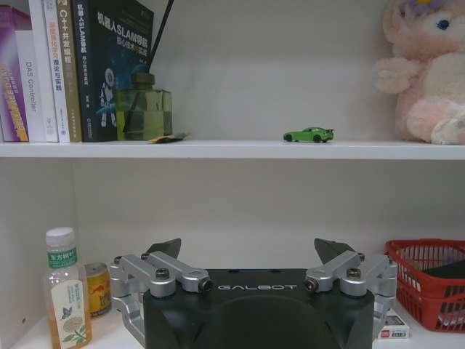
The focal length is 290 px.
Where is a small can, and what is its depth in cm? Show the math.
Pixel: (96, 289)
Opposite edges: (96, 262), (101, 314)
Apparent span = √((101 - 96)² + (314 - 262)²) = 52 px
True span ≈ 10.1 cm
Depth = focal length × true span / apparent span = 290 × 10.1 / 52 = 56.3 cm
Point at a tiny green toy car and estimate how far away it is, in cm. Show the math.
Pixel: (310, 134)
Opposite edges: (282, 135), (333, 135)
Apparent span = 333 - 282 = 51 px
True span ≈ 8.3 cm
Depth = focal length × true span / apparent span = 290 × 8.3 / 51 = 47.2 cm
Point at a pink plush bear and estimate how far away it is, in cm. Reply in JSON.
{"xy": [425, 69], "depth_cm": 50.5}
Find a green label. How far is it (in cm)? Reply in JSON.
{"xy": [62, 258], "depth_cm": 45.4}
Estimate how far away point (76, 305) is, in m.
0.465
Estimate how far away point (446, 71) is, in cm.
48.8
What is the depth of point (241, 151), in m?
0.395
